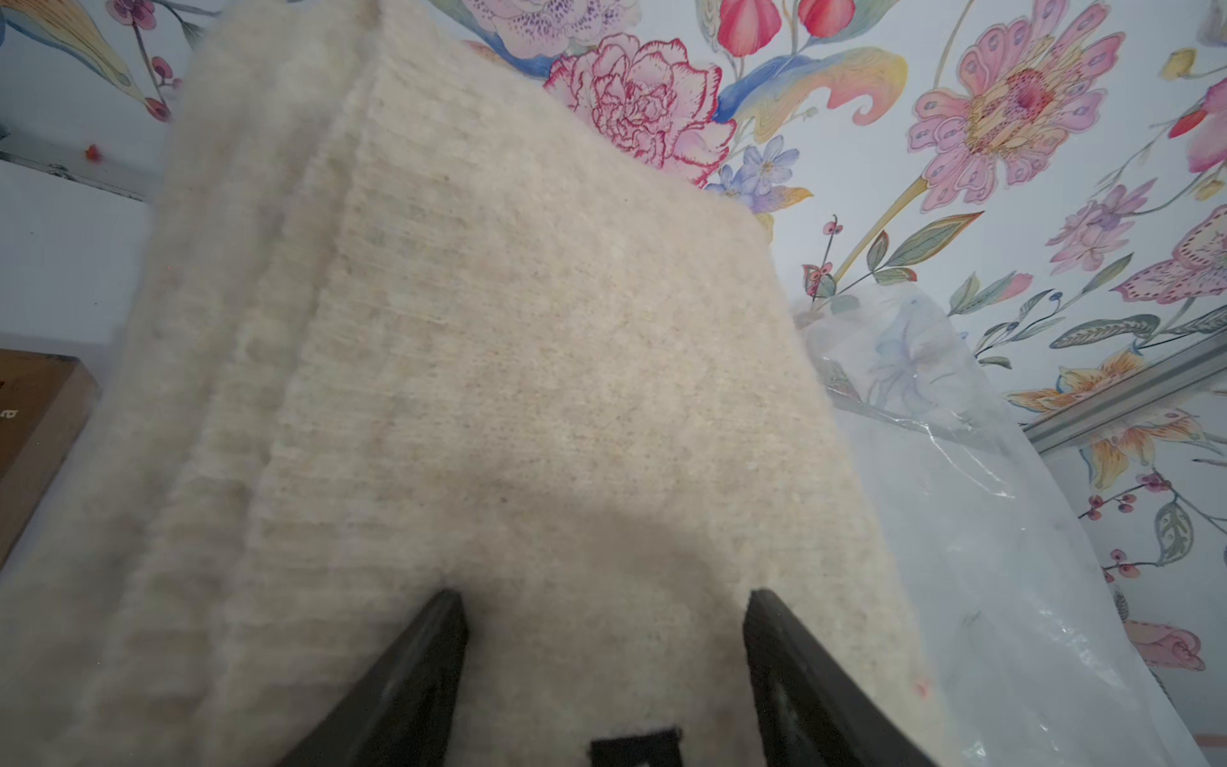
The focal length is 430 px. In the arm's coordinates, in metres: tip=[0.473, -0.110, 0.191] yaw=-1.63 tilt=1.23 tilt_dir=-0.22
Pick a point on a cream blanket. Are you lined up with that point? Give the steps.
Cream blanket: at (466, 374)
Where the gripper would land if it went straight down: (603, 621)
Offset right in the image: about -0.043 m
Offset up in the image: about 0.044 m
Image right, in the arm's axes = (cos(yaw), sin(yaw)) = (cos(-1.63), sin(-1.63)) = (-0.059, -0.998)
Image up, in the arm's axes = (-sin(yaw), cos(yaw)) = (0.998, -0.059)
Move = offset right * image right + offset up * image up = -0.043 * (-0.059, -0.998) + 0.044 * (0.998, -0.059) = (0.046, 0.040) m
Goal = tip + move = (0.473, -0.110) + (0.046, 0.040) = (0.519, -0.070) m
Length of the move = sqrt(0.046^2 + 0.040^2) = 0.061 m
Lined up (within 0.02 m)? 0.061 >= 0.02, so no
